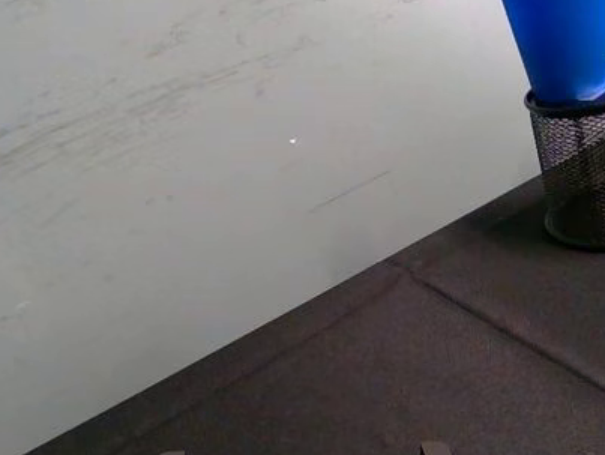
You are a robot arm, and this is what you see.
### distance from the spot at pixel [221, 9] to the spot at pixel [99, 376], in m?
0.446

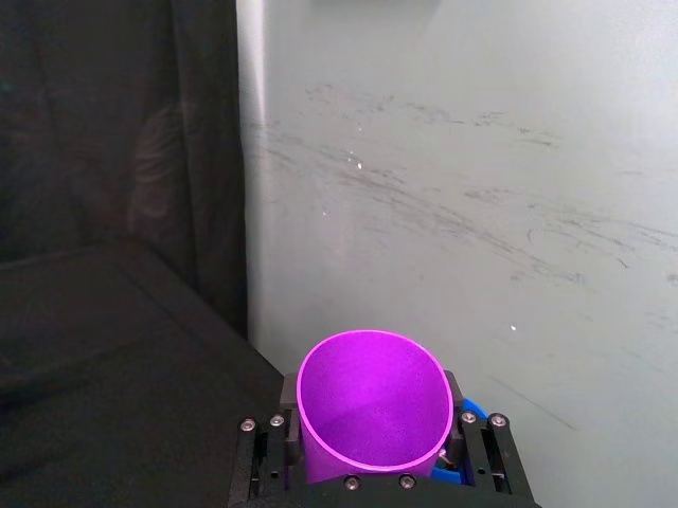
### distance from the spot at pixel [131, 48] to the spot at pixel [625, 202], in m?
0.727

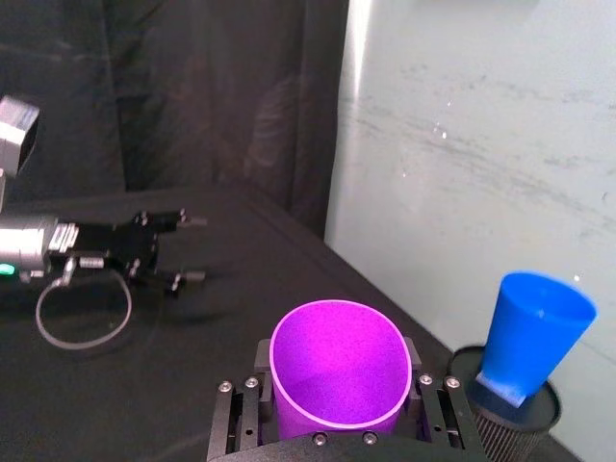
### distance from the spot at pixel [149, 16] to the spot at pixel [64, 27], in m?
0.143

